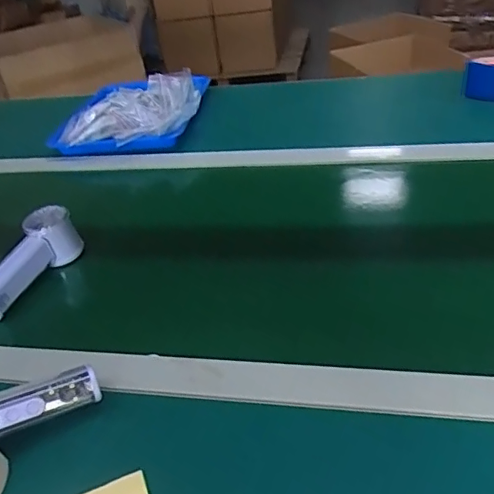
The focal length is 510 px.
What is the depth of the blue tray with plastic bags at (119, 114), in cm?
94.3
